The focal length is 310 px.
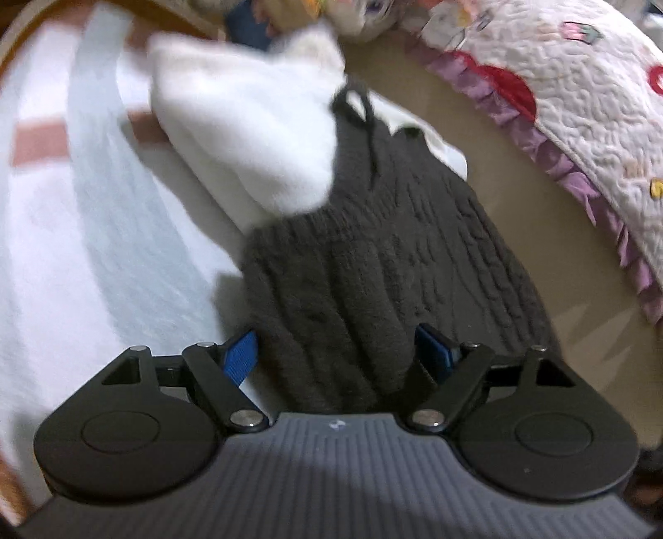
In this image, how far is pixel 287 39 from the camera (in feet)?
1.12

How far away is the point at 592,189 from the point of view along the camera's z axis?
0.925 ft

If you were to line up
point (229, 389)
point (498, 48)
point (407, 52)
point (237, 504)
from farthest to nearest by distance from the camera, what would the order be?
point (407, 52) > point (498, 48) > point (229, 389) > point (237, 504)

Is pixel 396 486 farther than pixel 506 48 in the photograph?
No

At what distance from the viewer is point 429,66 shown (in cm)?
40.8

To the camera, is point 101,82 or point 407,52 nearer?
point 101,82

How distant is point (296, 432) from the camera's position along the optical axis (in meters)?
0.06

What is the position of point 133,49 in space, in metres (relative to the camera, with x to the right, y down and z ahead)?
(-0.233, -0.250, 0.239)

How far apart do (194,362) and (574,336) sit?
1.592ft

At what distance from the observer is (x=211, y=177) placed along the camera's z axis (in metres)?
0.19

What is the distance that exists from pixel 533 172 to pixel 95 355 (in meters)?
0.51

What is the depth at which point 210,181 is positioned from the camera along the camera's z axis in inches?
7.44

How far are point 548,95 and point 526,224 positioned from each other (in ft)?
0.64

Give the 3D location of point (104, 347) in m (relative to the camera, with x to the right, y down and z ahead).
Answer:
(-0.131, 0.049, 0.137)

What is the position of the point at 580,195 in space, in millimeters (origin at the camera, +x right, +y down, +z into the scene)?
(320, -86, 296)

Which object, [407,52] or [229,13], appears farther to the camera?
[407,52]

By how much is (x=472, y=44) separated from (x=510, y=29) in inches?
2.91

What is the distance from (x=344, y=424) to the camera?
62 mm

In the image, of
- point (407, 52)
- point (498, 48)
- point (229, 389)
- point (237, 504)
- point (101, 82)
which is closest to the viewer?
point (237, 504)

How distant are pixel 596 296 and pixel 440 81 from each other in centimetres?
40.7

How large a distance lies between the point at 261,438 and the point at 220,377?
0.03 metres

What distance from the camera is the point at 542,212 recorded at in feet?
1.19

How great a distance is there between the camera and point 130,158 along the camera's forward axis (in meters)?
0.19
